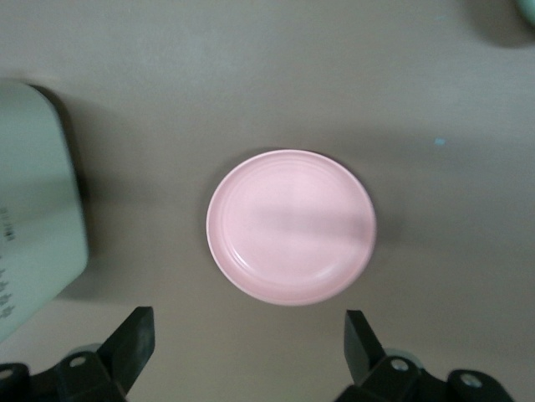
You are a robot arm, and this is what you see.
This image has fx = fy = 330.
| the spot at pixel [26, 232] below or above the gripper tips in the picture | above |
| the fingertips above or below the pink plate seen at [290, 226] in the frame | below |
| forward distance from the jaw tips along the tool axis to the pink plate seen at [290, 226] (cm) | 24.3 |
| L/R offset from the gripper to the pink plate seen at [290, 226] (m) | right: 0.035 |
